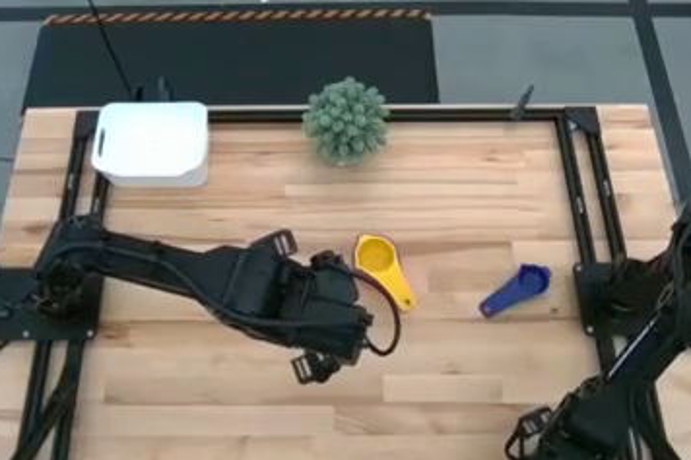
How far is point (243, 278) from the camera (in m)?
0.568
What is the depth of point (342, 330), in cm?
60.1
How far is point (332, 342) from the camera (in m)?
0.607
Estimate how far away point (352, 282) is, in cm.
70.8
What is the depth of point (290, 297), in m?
0.609
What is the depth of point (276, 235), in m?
0.748
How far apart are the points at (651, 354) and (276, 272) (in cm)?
42.0
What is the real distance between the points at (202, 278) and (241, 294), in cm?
4.5
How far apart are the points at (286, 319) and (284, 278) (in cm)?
15.0
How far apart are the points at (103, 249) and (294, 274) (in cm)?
19.1
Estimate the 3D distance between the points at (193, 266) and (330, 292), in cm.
17.8
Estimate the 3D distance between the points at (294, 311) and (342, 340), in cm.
5.5
